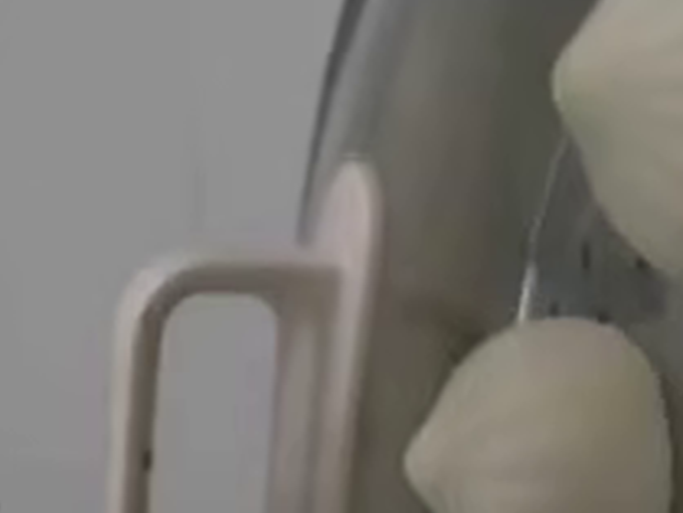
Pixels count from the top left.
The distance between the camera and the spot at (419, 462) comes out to 29cm.
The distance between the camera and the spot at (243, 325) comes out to 52cm.
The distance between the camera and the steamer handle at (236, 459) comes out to 52cm.
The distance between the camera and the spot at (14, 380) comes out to 50cm.
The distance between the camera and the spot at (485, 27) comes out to 30cm.
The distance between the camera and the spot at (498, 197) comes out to 32cm.
